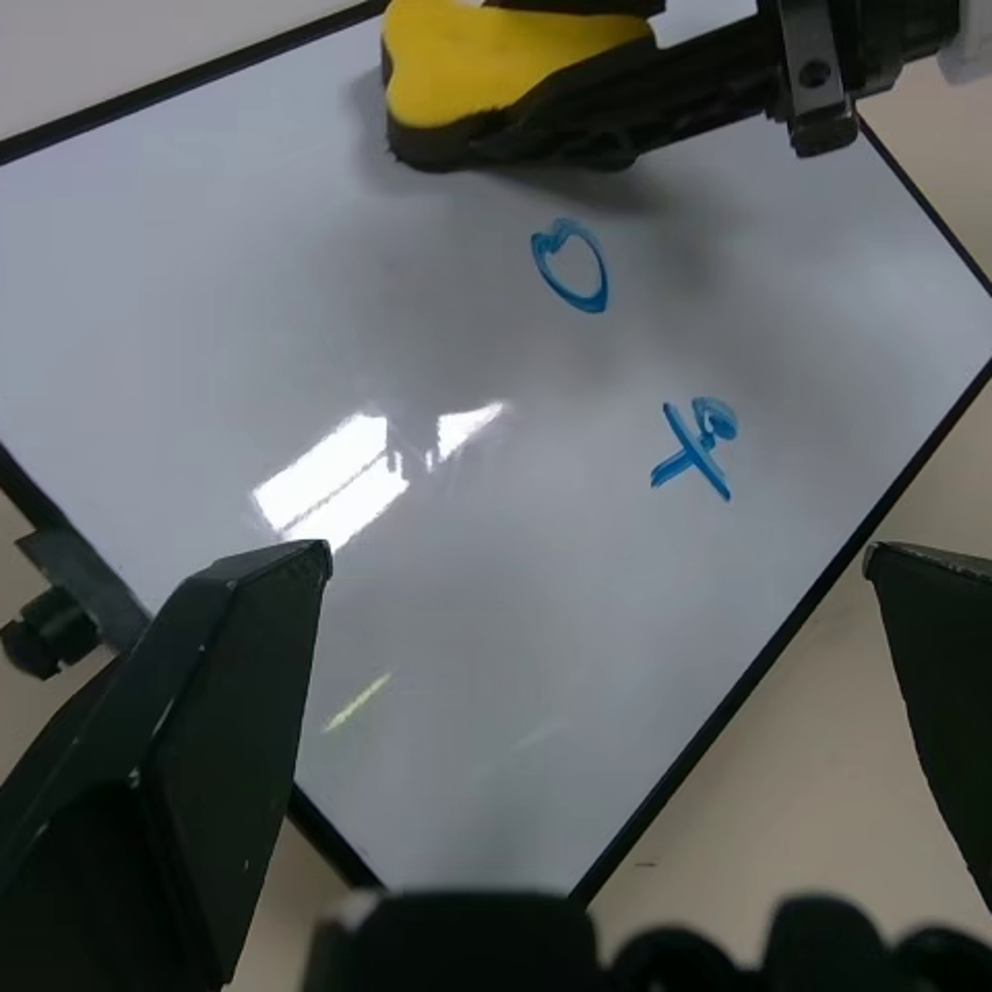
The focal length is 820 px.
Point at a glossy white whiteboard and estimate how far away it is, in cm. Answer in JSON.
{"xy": [246, 329], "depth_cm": 16.1}
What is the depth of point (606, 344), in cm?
20.3
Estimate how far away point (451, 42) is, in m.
0.182
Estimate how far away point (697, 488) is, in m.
0.203
